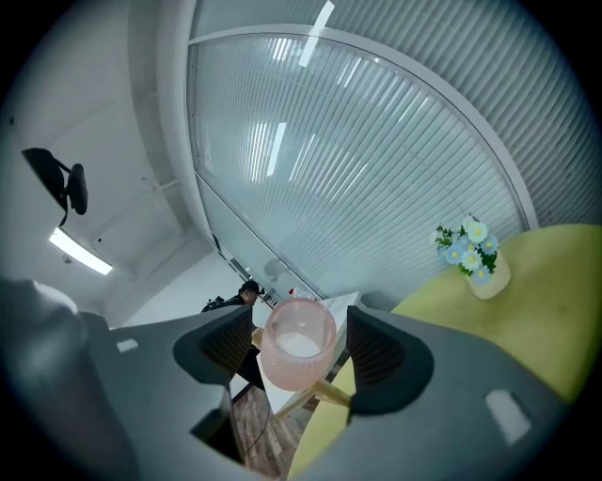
What is the depth value of the surface at <297, 126> in meters? A rough figure will do.
Answer: Roughly 0.41 m
Camera distance of the surface at <219, 286> in meters? A rough figure will do.
Answer: Roughly 2.49 m
The surface at <414, 251> is how far from the camera in meters? A rough figure will do.
Answer: Roughly 0.41 m
The surface at <251, 181> or the surface at <173, 267>, farther from camera?
Answer: The surface at <173, 267>
Distance from camera: which is greater, the surface at <430, 194> or the surface at <210, 173>?
Answer: The surface at <210, 173>
What distance is there between the surface at <251, 181> and the surface at <210, 173> in meters? A rough figure will do.
Answer: Roughly 0.59 m
Determine the distance from the surface at <297, 126> to the surface at <219, 286>. Measure in meters. A rough figure will do.
Answer: Roughly 2.93 m
